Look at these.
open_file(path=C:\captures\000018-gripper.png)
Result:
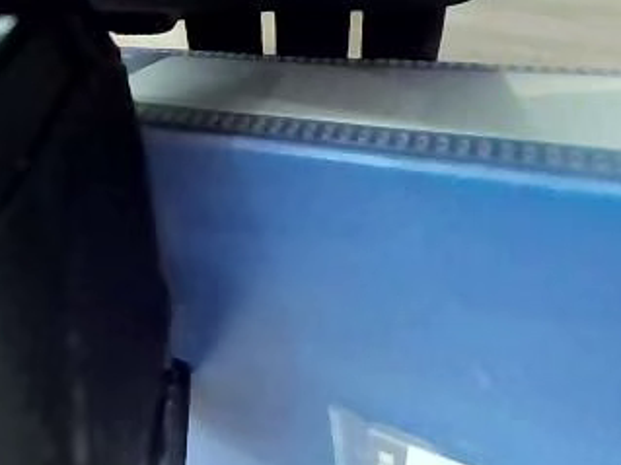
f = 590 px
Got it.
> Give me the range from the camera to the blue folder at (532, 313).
about 7.6 centimeters
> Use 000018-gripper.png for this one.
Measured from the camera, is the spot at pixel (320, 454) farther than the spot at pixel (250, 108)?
yes
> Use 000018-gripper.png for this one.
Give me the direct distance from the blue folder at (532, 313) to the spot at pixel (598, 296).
about 0.8 centimeters
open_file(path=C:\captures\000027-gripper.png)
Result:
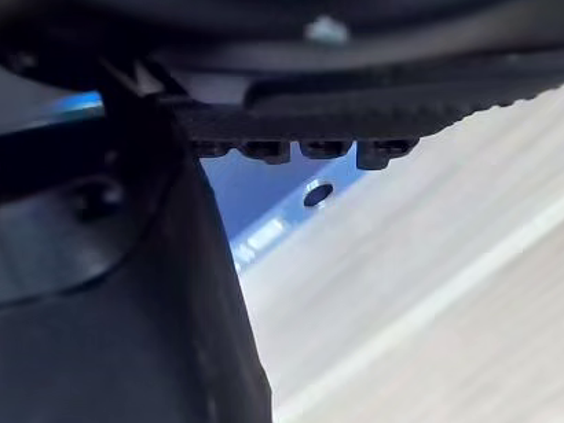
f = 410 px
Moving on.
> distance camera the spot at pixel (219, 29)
about 5.3 centimeters
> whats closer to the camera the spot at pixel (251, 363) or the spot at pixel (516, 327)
the spot at pixel (251, 363)
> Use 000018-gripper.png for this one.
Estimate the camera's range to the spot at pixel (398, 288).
about 7.6 centimeters
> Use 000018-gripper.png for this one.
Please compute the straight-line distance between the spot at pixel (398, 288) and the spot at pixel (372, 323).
about 0.8 centimeters
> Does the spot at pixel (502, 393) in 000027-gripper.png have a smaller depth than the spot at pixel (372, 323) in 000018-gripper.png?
no
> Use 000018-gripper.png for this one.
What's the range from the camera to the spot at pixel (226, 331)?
about 9.5 centimeters
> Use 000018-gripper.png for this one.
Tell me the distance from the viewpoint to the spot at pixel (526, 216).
about 6.8 centimeters
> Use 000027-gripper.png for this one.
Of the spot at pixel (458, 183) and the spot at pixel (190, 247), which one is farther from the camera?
the spot at pixel (458, 183)
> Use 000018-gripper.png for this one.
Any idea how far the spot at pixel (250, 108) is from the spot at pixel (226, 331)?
about 3.8 centimeters
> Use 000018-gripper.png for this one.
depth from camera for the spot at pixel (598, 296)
about 7.2 centimeters
